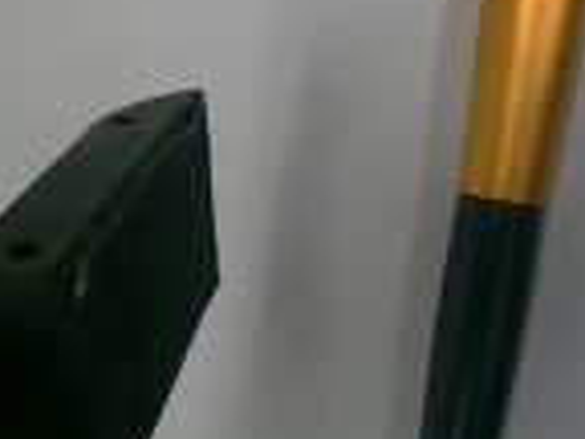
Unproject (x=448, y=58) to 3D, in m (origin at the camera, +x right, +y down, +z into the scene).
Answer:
(0.024, -0.024, 0.129)

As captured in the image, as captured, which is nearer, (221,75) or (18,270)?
(18,270)

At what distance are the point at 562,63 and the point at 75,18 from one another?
7.3cm

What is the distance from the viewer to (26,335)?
0.228 feet

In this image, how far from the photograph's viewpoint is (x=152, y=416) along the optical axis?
0.084 m

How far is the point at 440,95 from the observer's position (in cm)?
13.1

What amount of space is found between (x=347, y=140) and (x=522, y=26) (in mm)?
32

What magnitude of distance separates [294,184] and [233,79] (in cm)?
1.8

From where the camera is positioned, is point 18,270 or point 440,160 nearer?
point 18,270

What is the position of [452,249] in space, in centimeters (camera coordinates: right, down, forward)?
(2.3, 0.4, 12.5)

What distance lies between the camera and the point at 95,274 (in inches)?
2.81

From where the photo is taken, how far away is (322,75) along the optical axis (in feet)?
0.436

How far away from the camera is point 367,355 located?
139mm

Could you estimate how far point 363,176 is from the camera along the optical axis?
13.5 cm

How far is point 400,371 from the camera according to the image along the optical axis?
13.9 cm

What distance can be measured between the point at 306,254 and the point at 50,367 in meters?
0.071

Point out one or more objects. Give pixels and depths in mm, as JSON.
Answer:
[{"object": "brush", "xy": [526, 30], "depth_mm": 116}]

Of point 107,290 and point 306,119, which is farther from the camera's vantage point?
point 306,119
